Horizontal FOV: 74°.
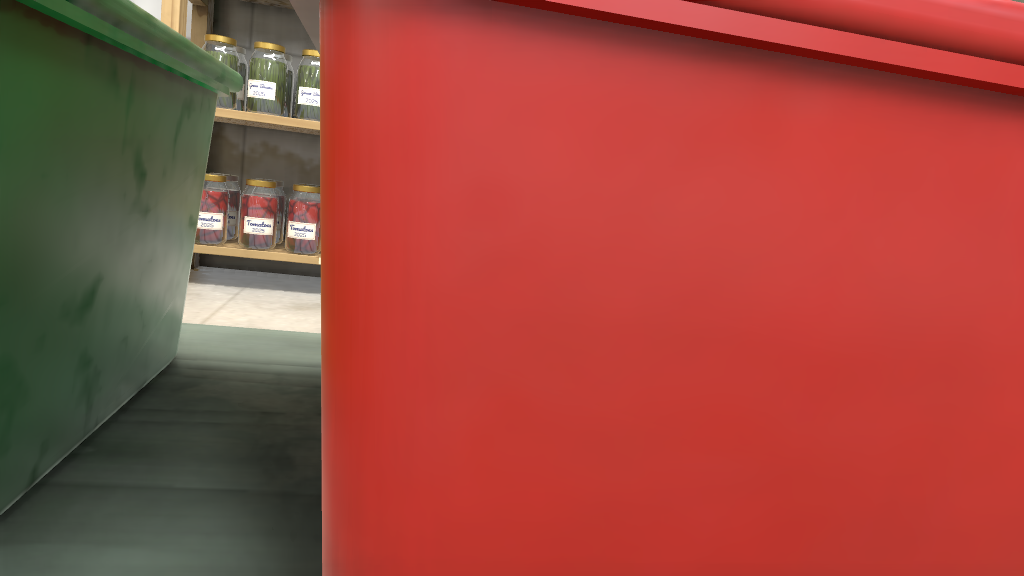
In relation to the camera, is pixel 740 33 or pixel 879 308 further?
pixel 879 308

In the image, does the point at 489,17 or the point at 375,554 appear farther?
the point at 375,554

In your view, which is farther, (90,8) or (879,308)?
(90,8)

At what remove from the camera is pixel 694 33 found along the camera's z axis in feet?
0.399

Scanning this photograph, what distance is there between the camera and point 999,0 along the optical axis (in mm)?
127

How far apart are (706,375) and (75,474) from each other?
236mm

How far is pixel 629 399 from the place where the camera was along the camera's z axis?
0.460ft

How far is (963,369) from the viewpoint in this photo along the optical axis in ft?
0.502

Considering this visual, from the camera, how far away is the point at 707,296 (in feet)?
0.451

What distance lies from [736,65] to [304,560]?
0.190 metres

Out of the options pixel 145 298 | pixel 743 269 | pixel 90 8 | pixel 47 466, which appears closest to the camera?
pixel 743 269

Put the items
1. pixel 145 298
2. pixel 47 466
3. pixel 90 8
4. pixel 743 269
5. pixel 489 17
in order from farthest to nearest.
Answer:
1. pixel 145 298
2. pixel 47 466
3. pixel 90 8
4. pixel 743 269
5. pixel 489 17

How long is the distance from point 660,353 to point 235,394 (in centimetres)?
28.2

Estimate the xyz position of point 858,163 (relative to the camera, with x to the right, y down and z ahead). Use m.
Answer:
(0.070, -0.025, 0.136)

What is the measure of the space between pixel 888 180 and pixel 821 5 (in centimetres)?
4.0

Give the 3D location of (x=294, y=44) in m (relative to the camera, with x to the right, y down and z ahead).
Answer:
(-0.594, -0.665, 1.850)

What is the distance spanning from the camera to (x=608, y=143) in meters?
0.126

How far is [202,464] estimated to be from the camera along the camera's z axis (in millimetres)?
272

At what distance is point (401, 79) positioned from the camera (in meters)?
0.119

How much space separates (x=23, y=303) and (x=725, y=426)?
20.3cm

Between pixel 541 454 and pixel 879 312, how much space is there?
0.079 m

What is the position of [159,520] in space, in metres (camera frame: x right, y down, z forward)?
(-0.119, 0.078, 0.228)

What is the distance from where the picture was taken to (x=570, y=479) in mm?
142
